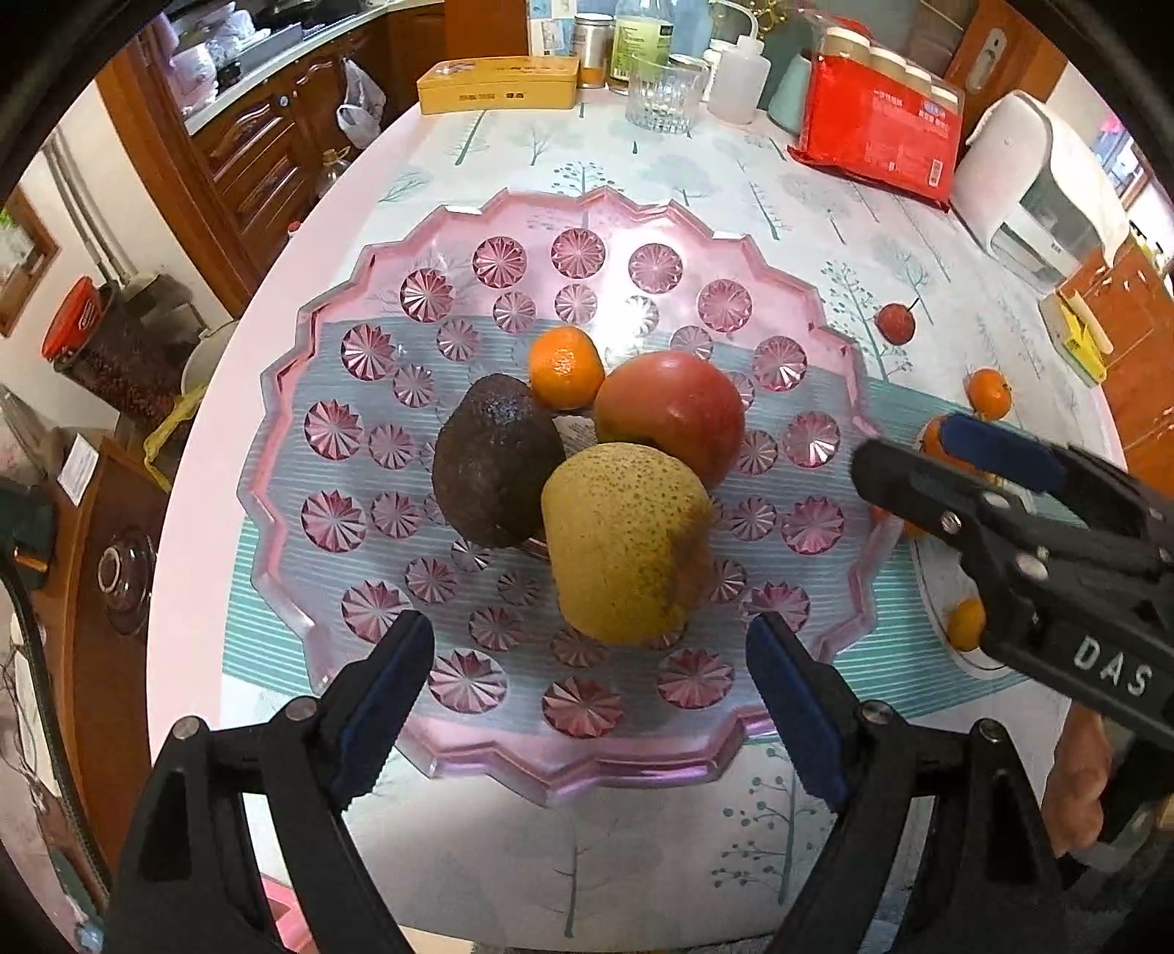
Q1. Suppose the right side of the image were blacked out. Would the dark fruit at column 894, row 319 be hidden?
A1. yes

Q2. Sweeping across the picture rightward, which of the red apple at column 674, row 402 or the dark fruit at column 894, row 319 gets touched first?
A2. the red apple

